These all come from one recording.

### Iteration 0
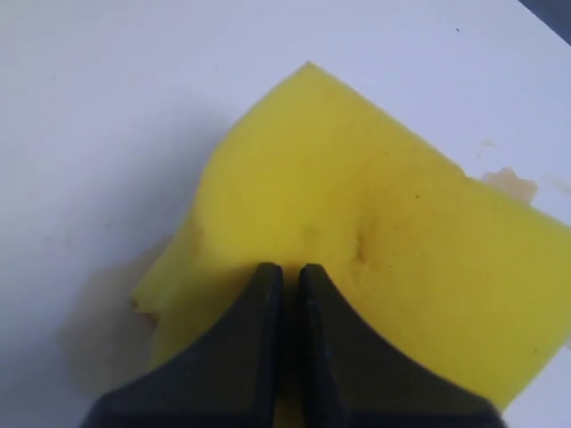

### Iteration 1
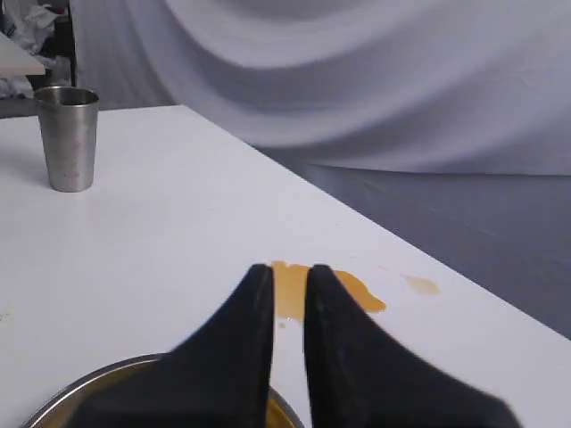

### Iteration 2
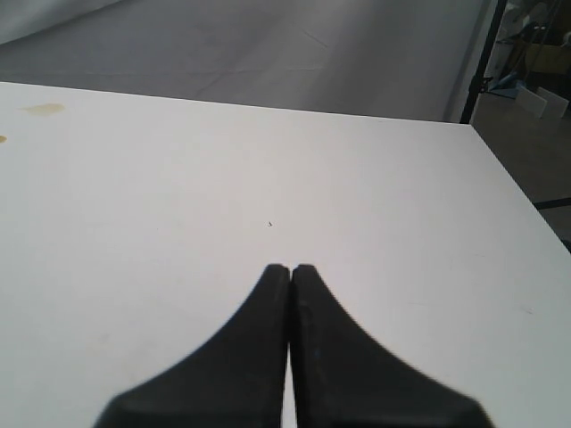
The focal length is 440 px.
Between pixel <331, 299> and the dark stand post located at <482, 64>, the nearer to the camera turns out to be pixel <331, 299>.
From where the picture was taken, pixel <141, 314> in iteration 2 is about 340 millimeters away.
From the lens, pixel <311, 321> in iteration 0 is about 87 millimeters away.
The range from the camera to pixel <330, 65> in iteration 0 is 255 millimeters.
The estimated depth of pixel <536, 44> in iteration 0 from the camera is 296 millimeters.
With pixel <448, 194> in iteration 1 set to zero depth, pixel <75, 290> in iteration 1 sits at -669 millimeters.
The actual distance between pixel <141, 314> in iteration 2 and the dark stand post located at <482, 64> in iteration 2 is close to 1128 millimeters.
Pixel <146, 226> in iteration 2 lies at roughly 427 millimeters from the camera.
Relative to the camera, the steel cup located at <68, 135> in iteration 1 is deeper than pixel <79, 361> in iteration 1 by 211 millimeters.
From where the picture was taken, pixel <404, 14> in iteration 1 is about 1098 millimeters away.
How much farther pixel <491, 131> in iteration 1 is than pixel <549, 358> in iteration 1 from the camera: 507 millimeters.
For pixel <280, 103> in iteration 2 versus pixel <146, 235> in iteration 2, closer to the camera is pixel <146, 235> in iteration 2.
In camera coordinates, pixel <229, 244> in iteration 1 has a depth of 643 millimeters.
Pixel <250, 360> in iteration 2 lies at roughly 70 millimeters from the camera.
